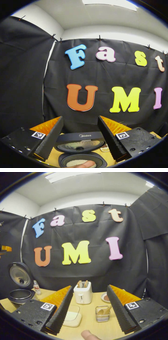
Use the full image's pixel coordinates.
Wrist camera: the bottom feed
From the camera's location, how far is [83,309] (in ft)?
1.421

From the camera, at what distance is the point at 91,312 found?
0.387m

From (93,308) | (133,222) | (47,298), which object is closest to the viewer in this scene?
(47,298)

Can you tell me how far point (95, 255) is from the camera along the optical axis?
86.6 cm

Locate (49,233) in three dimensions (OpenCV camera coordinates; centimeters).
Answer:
(-48.4, -35.8, 94.1)

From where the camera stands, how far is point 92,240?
90.0 centimetres

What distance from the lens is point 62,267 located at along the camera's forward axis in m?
0.893

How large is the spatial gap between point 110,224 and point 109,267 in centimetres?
64.1

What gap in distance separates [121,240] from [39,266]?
1.145 meters

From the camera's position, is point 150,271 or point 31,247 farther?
point 31,247

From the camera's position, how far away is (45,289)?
867 millimetres

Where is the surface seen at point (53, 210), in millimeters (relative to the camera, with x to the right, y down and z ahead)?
(-547, -914, 1009)

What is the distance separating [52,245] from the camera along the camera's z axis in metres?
0.926

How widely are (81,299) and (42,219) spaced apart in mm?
1336

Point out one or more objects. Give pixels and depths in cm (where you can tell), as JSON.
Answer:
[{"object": "small chopstick holder", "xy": [102, 317]}, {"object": "rice cooker", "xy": [20, 288]}, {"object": "plate", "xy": [104, 297], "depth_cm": 56.1}, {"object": "small bottle", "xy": [37, 287], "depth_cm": 62.6}, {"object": "white toaster", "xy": [83, 293], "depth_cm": 49.4}, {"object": "table", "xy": [91, 325]}]

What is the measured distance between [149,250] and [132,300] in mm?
982

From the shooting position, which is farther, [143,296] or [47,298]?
[143,296]

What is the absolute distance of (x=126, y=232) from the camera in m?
0.815
